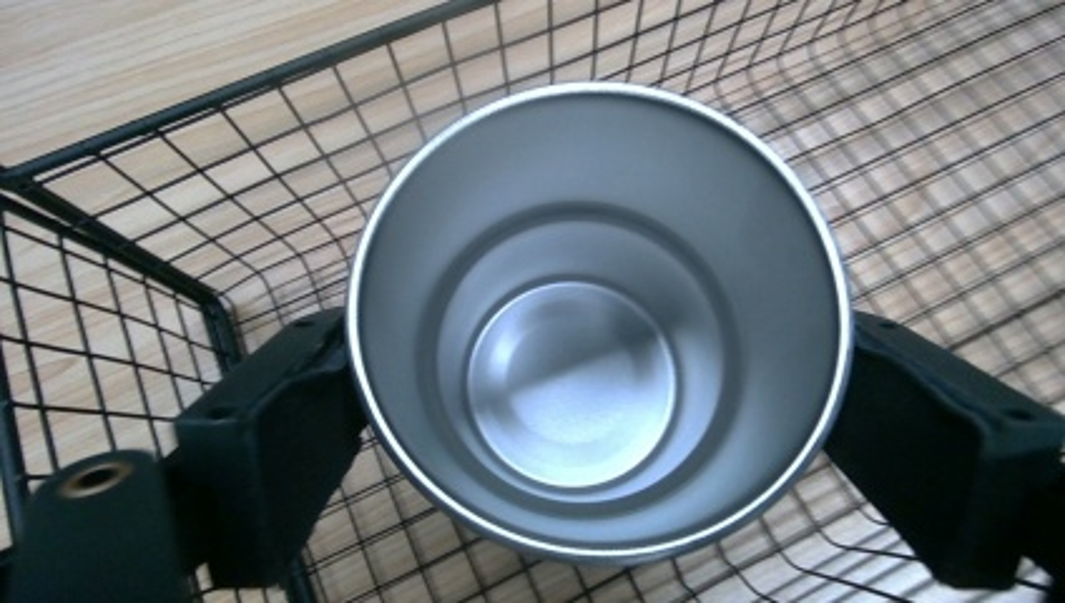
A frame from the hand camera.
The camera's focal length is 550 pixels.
> Does the stainless steel cup at pixel (x=601, y=305) surpass 10 centimeters in width? (yes/no)
No
> How far away does the stainless steel cup at pixel (x=601, y=305) sit from the point where this was shot? (Unit: cm) Round it.
13 centimeters
